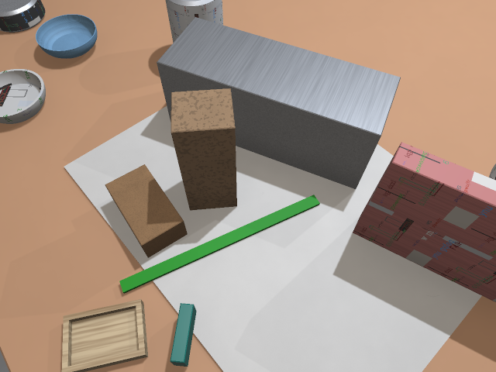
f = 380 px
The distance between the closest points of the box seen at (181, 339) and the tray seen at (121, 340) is 2.6 cm.
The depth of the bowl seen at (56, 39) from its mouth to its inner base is 2.3 cm.
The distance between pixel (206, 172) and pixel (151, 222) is 7.8 cm.
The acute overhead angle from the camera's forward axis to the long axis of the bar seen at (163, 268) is 62 deg.
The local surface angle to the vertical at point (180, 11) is 0 deg.
